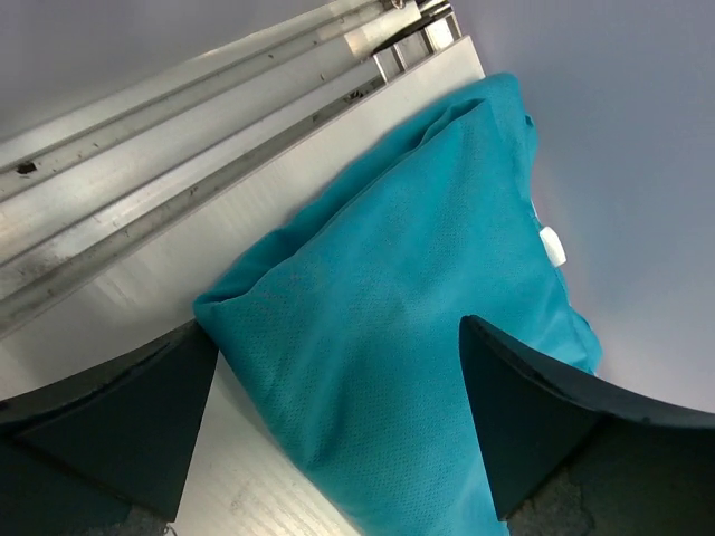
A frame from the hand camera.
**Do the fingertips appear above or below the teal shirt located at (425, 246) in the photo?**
below

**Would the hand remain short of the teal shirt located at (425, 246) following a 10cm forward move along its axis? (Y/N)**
N

